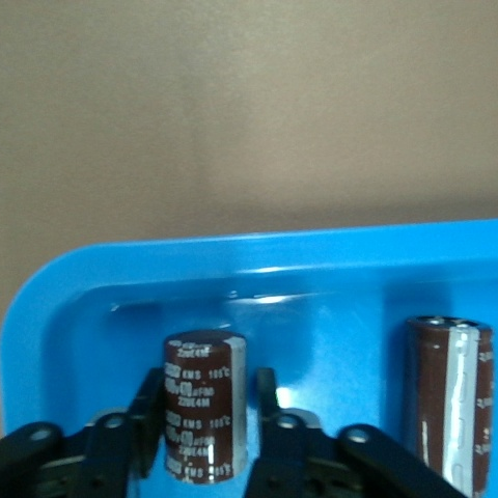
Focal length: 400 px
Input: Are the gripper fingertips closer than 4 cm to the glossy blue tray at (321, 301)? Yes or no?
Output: no
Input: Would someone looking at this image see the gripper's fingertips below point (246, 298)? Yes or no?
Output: yes
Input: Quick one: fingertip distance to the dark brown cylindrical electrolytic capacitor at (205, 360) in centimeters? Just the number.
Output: 4.4
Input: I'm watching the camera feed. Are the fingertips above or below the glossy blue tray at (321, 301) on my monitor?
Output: below
